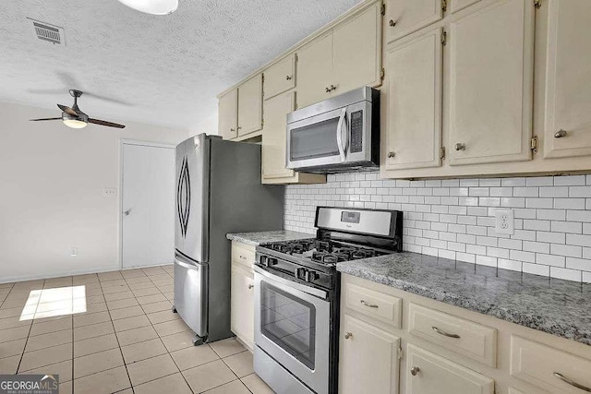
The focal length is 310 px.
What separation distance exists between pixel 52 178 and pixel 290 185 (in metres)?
3.78

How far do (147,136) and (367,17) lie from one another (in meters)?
4.47

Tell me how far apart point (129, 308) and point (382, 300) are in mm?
3103

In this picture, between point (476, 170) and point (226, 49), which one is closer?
point (476, 170)

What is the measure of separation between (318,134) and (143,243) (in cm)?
434

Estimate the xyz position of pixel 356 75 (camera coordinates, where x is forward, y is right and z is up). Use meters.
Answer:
(1.92, 0.38, 0.76)

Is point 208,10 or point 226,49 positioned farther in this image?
point 226,49

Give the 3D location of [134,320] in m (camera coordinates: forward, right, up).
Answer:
(3.08, -1.62, -1.24)

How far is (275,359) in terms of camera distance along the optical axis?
1965 mm

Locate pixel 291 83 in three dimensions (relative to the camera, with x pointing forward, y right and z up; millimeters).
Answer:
(2453, -33, 908)

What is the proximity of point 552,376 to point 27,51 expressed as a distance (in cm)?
391

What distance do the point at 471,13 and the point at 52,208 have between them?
544cm

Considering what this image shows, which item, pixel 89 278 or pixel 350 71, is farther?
pixel 89 278

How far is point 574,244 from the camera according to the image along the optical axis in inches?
52.8

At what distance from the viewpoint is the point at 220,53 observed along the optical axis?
102 inches

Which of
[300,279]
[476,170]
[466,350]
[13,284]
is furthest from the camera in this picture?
[13,284]

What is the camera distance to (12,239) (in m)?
4.26

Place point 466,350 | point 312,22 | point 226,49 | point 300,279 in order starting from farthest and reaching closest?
point 226,49
point 312,22
point 300,279
point 466,350

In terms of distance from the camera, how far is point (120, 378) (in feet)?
6.93

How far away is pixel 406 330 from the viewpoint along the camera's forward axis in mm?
1301

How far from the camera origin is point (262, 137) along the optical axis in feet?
9.21

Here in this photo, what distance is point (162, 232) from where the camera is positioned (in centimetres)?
542

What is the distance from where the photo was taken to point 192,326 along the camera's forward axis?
2.72m
